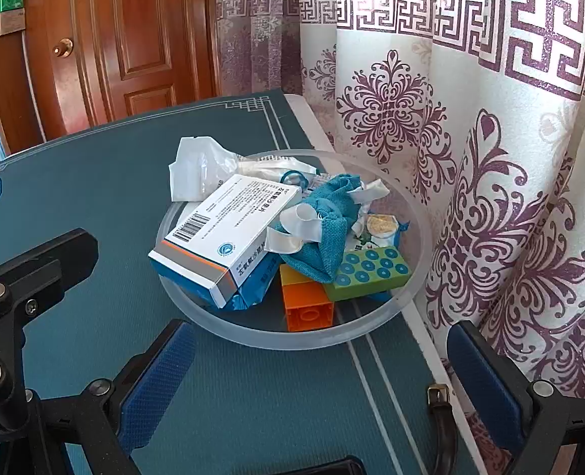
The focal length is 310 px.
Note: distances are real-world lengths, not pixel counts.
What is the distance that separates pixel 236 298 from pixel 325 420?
3.73 inches

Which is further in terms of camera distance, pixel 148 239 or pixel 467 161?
pixel 148 239

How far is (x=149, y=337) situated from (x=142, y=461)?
0.096 m

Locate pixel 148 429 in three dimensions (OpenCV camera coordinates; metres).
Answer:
(-0.043, 0.055, 0.070)

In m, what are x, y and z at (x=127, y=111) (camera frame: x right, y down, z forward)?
(-0.619, -0.453, 0.958)

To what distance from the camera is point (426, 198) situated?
0.859 feet

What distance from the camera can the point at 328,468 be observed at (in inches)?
5.43

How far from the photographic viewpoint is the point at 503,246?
0.132 m

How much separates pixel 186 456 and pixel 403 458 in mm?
133

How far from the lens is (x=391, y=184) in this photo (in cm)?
28.5

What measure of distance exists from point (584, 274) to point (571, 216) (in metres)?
0.025

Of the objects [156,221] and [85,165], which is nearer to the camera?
[156,221]

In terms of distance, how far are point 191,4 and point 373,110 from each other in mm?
888

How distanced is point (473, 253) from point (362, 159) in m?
0.250

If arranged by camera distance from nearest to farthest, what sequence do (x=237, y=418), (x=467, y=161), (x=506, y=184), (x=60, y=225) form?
(x=506, y=184) < (x=467, y=161) < (x=237, y=418) < (x=60, y=225)

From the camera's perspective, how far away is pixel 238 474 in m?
0.143

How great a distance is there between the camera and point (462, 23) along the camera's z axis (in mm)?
155

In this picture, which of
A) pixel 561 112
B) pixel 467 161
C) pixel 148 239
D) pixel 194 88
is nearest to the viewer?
pixel 561 112

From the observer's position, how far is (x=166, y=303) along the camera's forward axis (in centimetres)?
23.5

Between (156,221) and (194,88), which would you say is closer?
(156,221)

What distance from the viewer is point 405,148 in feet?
1.219

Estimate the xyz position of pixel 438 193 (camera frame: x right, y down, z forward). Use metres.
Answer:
(0.124, -0.037, 0.243)

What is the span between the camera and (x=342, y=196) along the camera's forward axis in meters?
0.226
